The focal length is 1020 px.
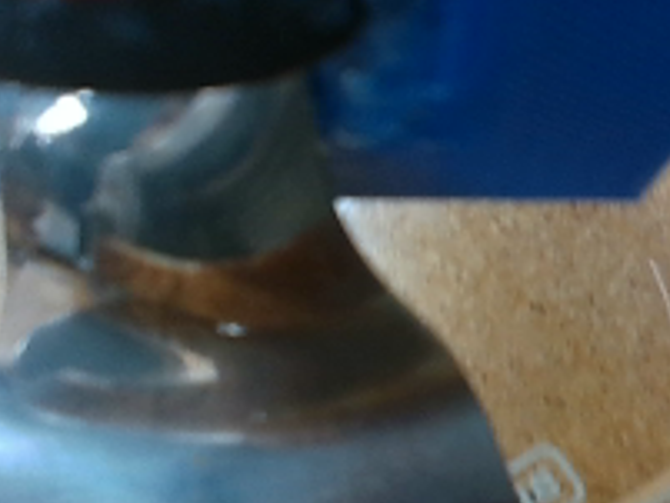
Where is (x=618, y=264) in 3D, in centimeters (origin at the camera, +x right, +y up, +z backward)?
(5.9, -0.3, -20.9)

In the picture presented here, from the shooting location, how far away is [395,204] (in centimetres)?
21.4

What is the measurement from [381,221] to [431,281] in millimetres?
16

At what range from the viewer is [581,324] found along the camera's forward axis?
211 millimetres

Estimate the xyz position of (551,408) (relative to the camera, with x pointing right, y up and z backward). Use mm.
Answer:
(46, -33, -214)

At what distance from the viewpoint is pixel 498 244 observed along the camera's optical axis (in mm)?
211

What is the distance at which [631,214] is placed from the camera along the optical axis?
20.7cm

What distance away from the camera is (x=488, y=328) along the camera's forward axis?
213 millimetres

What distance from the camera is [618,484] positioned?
21.4 centimetres

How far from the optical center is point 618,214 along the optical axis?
207mm

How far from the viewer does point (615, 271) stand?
0.21 m

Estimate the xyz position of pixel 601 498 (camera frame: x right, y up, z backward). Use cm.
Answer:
(5.8, -5.3, -21.5)

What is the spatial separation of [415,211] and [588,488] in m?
0.07

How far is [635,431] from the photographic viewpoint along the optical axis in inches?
8.36

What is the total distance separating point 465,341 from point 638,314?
37 mm
